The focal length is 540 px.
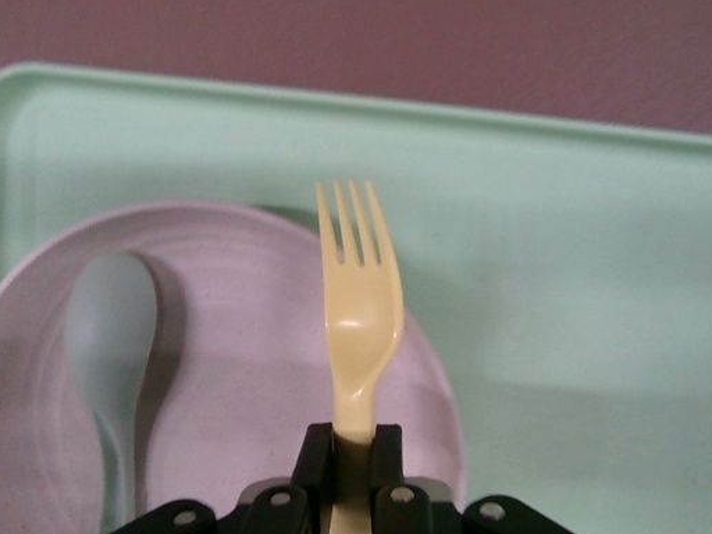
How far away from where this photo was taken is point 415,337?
0.19m

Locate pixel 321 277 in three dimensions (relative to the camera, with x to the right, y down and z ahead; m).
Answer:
(-0.012, 0.004, 0.200)

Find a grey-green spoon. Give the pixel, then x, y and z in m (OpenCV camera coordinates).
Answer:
[113, 352], at (-0.090, 0.032, 0.206)

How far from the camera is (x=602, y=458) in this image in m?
0.21

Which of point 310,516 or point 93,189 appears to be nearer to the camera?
point 310,516

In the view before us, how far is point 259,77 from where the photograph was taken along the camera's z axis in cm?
20.9

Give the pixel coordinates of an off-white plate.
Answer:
(235, 378)

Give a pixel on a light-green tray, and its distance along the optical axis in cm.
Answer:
[609,337], 20.0 cm

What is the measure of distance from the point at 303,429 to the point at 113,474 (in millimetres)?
77

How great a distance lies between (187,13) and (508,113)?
0.13 m

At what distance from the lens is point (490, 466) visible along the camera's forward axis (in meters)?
0.21

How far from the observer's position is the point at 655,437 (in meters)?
0.20

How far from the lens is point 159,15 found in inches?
8.34

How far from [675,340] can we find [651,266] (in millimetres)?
30

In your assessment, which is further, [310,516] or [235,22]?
[235,22]

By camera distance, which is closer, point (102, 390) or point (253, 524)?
point (253, 524)

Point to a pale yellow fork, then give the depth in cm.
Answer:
[353, 326], 15.1 cm

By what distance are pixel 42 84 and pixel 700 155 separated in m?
0.25

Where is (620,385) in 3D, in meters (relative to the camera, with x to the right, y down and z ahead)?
(0.102, 0.046, 0.201)

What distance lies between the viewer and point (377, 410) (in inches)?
8.13

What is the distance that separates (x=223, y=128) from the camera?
0.692 ft
